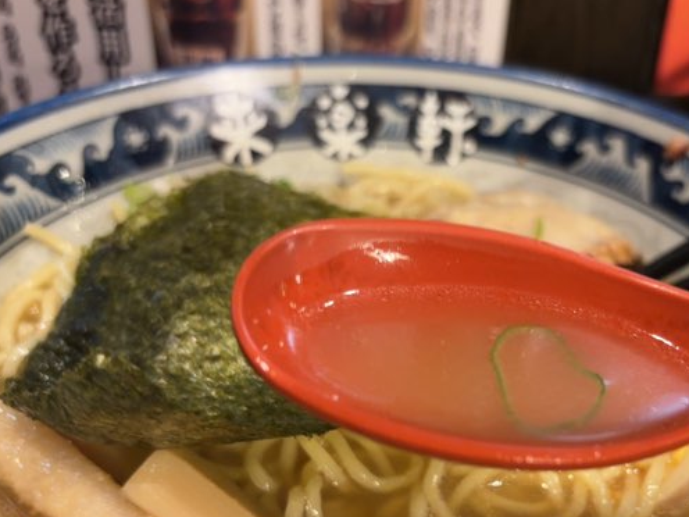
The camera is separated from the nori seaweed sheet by 241 millimetres.
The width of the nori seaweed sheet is 65 millimetres.
